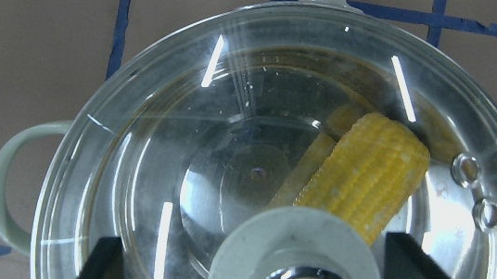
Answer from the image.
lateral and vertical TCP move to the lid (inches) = left by 1.4, then up by 0.2
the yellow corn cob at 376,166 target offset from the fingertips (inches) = right by 3.0, then up by 0.2, then forward by 3.3
